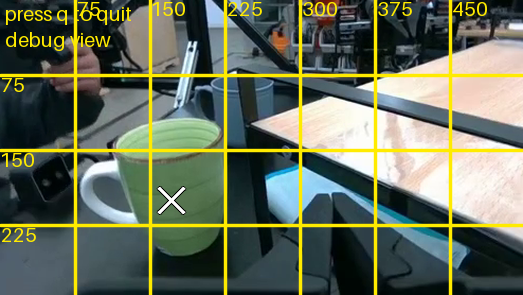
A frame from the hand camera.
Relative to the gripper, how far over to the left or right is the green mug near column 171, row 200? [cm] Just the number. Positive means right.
-11
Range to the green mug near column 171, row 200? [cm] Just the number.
27
